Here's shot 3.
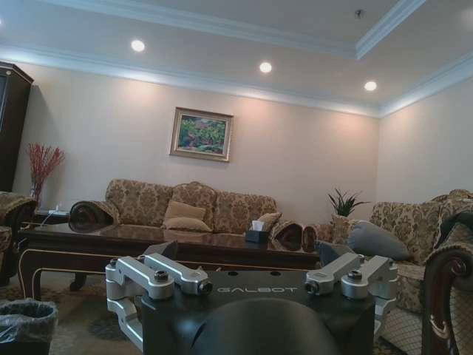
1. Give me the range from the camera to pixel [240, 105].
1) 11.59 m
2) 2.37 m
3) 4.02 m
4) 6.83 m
3) 4.02 m
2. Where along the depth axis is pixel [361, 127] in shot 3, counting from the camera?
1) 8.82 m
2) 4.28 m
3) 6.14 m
2) 4.28 m
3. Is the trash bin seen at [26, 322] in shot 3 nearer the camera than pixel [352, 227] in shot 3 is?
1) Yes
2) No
1) Yes
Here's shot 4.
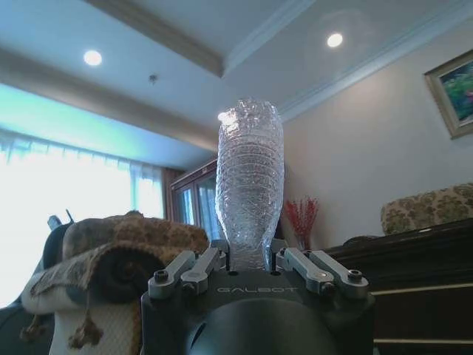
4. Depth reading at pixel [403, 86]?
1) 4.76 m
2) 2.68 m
2) 2.68 m
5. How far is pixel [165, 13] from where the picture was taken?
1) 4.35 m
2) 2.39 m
2) 2.39 m
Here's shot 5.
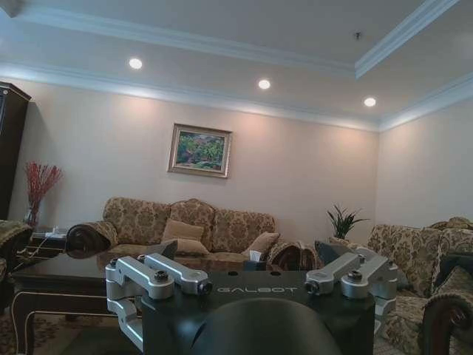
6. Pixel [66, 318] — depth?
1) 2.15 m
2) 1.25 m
1) 2.15 m
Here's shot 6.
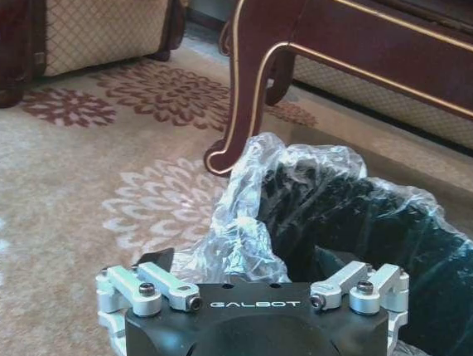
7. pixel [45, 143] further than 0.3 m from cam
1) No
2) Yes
2) Yes
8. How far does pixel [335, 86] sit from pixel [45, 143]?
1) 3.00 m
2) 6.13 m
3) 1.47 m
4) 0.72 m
3) 1.47 m
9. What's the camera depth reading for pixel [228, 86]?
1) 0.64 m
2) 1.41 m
2) 1.41 m
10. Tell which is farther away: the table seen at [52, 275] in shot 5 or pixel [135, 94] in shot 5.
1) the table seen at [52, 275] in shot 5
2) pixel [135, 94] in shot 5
2) pixel [135, 94] in shot 5
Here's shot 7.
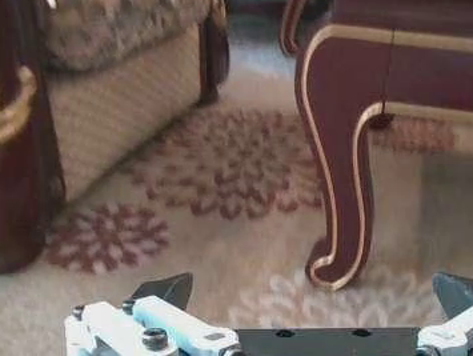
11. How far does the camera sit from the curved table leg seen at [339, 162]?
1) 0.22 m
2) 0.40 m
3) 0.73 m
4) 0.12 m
3) 0.73 m
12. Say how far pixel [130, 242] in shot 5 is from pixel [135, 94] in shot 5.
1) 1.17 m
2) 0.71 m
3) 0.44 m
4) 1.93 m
4) 1.93 m
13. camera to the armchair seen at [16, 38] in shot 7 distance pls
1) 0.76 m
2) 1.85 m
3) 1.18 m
1) 0.76 m
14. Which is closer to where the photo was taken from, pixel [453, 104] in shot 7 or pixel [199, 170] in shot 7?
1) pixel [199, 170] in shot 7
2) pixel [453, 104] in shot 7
2) pixel [453, 104] in shot 7
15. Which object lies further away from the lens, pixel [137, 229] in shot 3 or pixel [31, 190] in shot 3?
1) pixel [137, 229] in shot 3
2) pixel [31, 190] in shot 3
2) pixel [31, 190] in shot 3
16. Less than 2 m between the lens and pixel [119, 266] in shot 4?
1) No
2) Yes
2) Yes
